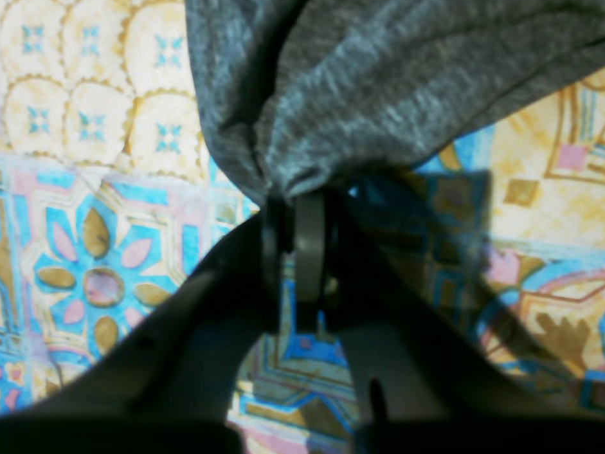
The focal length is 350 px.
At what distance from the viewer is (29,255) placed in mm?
150

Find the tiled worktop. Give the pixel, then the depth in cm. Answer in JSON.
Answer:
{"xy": [13, 189], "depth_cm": 14.5}

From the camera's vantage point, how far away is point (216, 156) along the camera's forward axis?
4.36 inches

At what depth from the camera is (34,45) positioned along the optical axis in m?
0.13

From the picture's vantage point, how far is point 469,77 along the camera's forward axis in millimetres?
92

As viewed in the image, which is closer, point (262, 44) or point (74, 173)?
point (262, 44)

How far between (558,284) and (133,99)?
15.6 cm

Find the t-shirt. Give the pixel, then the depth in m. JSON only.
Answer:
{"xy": [400, 78], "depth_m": 0.095}

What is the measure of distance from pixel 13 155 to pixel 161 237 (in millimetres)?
73

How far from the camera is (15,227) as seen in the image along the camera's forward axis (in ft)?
0.49

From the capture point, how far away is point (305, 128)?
0.322 feet

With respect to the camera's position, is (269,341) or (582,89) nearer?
(582,89)

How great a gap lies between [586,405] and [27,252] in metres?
0.22

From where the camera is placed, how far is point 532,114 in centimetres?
10.0

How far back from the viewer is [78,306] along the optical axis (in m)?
0.15

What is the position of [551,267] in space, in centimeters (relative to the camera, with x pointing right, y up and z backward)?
(7.8, -1.3, -10.8)

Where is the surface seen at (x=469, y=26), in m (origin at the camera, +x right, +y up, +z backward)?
(0.043, 0.052, -0.090)

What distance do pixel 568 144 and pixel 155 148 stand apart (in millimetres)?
133
